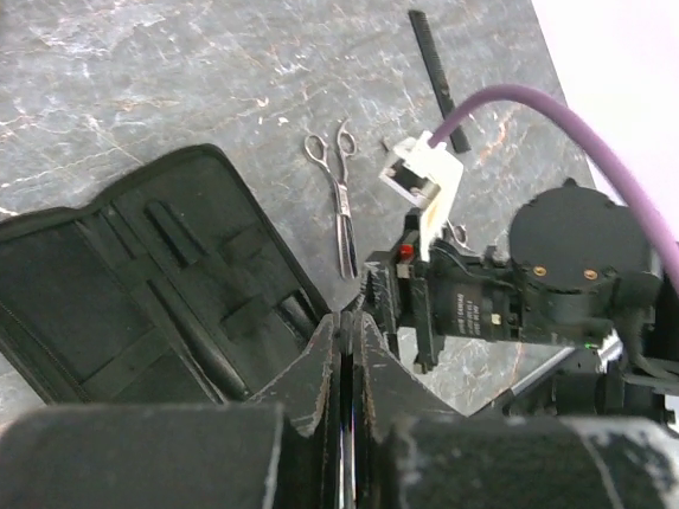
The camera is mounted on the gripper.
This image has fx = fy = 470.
- Is the spot at pixel 580,261 less than 4 inches from the camera?
A) No
B) Yes
- A) No
- How far is the spot at pixel 546,217 from where the picture was taken?
A) 17 inches
B) 9 inches
- B) 9 inches
- Let me check the distance from the spot at pixel 76,97 to the spot at pixel 532,268.
A) 8 inches
B) 14 inches
C) 4 inches
- B) 14 inches
- From the camera, how far is the spot at pixel 508,133?
A) 24 inches
B) 13 inches
- A) 24 inches
- Need the closer of the spot at pixel 590,166 and the spot at pixel 76,97 to the camera.
A) the spot at pixel 76,97
B) the spot at pixel 590,166
- A) the spot at pixel 76,97
